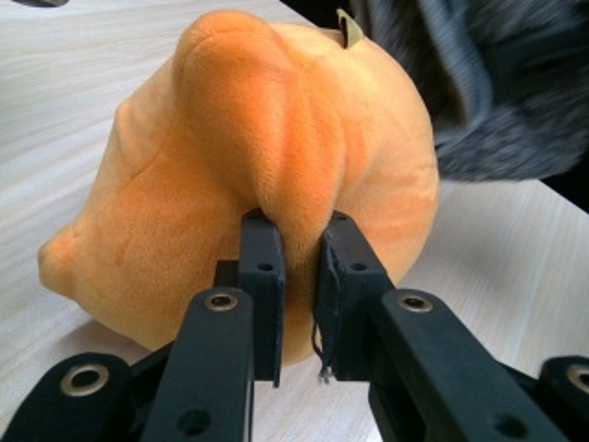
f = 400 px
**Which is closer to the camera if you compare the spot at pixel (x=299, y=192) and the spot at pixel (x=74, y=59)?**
The spot at pixel (x=299, y=192).

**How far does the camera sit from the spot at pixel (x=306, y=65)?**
Around 10.1 cm.

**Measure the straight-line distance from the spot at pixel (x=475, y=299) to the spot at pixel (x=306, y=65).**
Around 20.6 cm.

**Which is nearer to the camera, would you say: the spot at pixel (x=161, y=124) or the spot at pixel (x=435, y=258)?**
The spot at pixel (x=161, y=124).

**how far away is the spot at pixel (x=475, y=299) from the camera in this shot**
Around 25.4 cm.

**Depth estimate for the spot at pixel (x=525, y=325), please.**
Around 25.7 cm.

